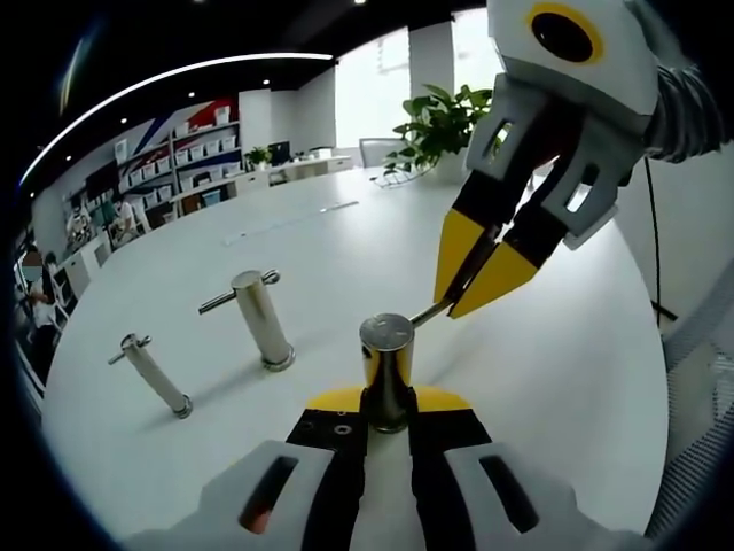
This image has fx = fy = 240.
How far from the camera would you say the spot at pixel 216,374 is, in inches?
5.3 in

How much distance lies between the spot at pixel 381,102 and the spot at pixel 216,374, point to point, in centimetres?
391.3 cm

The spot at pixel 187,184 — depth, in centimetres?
321.6 cm

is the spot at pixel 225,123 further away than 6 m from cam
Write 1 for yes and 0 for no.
0

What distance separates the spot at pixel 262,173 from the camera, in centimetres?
239.1 cm

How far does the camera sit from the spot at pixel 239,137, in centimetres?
367.2 cm

